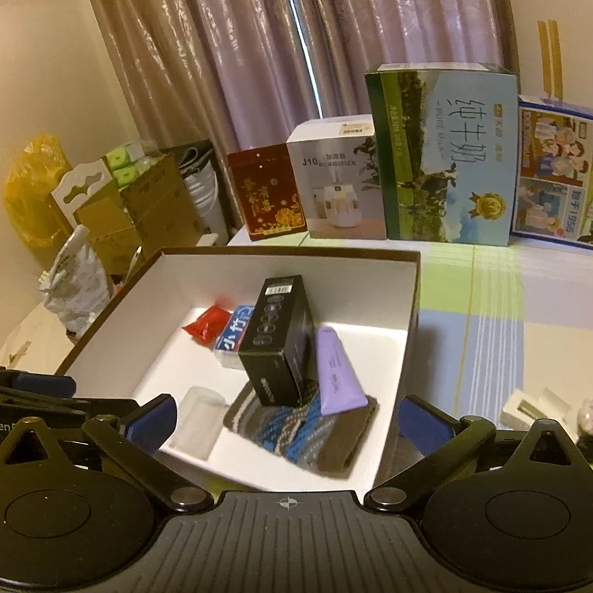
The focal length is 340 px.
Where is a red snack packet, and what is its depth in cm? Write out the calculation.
Position in the image: (206, 325)
Edges: (194, 340), (225, 308)
Apparent size = √((225 - 194)² + (340 - 308)²) = 45 px
Real size ≈ 6.3 cm
Distance = focal length · real size / apparent size = 340 · 6.3 / 45 = 47.6 cm
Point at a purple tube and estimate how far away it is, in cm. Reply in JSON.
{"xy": [336, 369], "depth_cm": 34.8}
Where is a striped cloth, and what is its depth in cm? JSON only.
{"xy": [303, 429], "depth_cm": 31.5}
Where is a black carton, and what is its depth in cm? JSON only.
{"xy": [281, 337], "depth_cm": 31.0}
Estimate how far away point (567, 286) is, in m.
0.37
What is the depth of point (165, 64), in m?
1.27
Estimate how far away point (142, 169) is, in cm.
119.8
